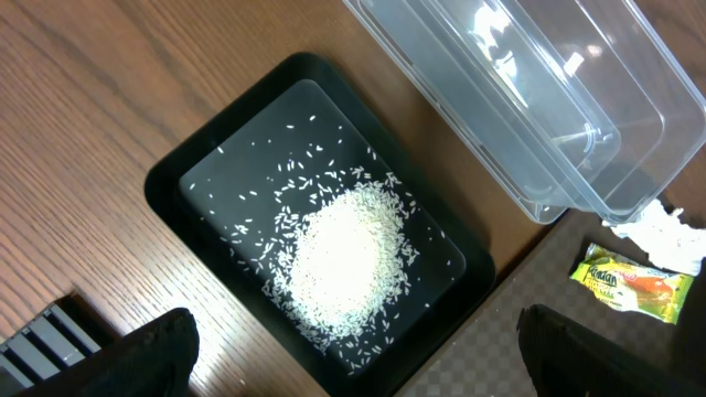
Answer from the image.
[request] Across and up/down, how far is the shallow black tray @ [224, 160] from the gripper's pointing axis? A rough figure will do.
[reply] The alignment correction needed for the shallow black tray @ [224, 160] in the end effector's frame is 12 cm left and 4 cm down.
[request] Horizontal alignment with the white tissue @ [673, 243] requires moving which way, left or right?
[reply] For the white tissue @ [673, 243], it's right.
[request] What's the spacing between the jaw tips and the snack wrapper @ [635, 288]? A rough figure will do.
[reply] About 42 cm.
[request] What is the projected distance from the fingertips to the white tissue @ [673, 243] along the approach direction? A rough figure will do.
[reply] The white tissue @ [673, 243] is 25 cm ahead.
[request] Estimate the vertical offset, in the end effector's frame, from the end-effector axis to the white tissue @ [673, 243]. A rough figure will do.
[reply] In the gripper frame, the vertical correction needed to align with the white tissue @ [673, 243] is 14 cm down.
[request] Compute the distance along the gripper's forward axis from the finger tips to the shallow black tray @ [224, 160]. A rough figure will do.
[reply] The shallow black tray @ [224, 160] is 24 cm ahead.
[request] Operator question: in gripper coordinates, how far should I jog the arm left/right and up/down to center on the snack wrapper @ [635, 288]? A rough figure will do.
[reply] The in-plane displacement from the gripper axis to the snack wrapper @ [635, 288] amounts to 30 cm right and 18 cm down.
